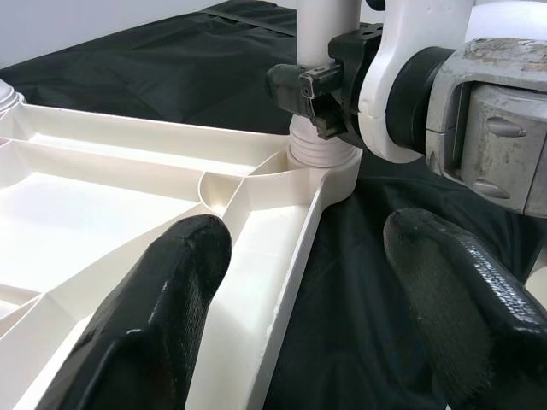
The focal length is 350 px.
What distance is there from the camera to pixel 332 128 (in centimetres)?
18.4

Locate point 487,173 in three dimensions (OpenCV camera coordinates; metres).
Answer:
(0.071, -0.011, 0.119)

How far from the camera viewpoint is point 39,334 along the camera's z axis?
171mm

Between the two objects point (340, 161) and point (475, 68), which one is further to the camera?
point (340, 161)

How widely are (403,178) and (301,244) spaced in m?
0.128

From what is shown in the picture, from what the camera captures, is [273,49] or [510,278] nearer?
[510,278]

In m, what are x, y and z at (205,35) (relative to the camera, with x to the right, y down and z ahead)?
(-0.100, -0.236, 0.492)

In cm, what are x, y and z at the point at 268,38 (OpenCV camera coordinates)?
(-1.2, -23.2, 49.3)

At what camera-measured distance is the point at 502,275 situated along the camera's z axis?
6.3 centimetres

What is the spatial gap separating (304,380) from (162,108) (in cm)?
28.9

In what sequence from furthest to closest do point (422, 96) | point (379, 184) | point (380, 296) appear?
point (379, 184) > point (380, 296) > point (422, 96)

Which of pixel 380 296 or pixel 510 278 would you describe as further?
pixel 380 296

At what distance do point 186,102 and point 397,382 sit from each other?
0.310 metres

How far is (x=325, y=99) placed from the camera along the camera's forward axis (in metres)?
0.176

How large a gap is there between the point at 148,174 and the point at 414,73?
0.200 metres

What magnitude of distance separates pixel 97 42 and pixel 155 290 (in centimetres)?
50.8

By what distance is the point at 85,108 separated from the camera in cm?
36.1

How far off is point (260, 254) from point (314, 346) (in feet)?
0.204

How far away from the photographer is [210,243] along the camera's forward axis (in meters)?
0.088

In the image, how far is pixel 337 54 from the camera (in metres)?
0.168

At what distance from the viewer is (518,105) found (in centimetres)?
10.2

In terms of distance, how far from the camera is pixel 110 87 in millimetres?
387

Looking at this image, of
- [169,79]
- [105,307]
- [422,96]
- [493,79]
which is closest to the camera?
[105,307]
